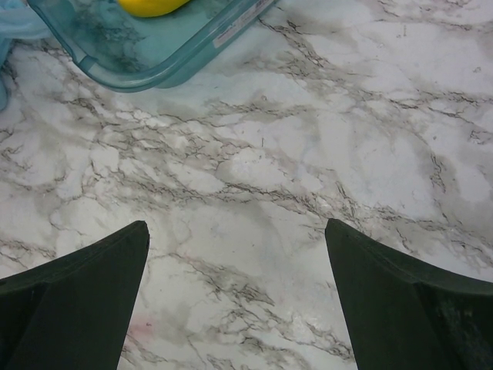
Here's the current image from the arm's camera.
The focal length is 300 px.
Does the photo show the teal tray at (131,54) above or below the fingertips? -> Above.
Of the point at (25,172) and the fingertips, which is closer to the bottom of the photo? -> The fingertips.
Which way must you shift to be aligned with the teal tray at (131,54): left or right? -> Left.
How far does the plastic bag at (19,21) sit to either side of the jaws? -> Left: 26.2 centimetres.
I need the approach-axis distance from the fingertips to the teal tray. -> 29.9 centimetres.
